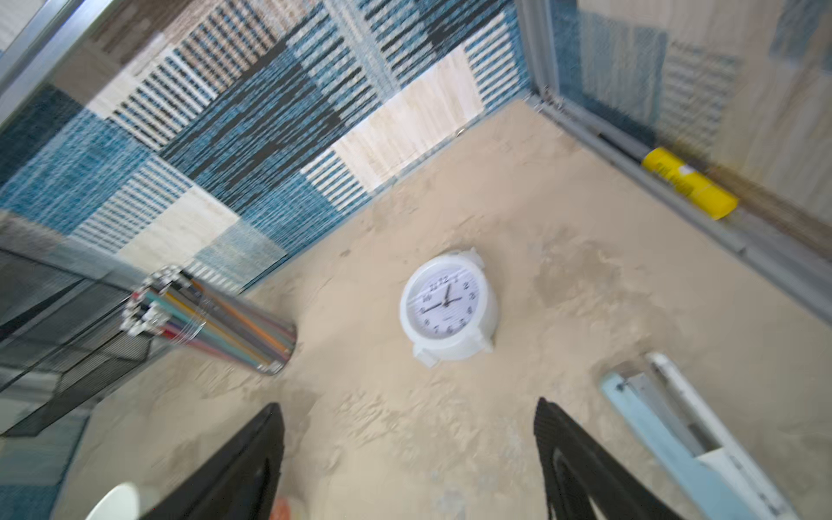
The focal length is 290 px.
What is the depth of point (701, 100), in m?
0.270
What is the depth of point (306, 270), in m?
0.540
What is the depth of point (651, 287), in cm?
26.7
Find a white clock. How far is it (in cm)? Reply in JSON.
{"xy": [449, 300], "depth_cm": 33.3}
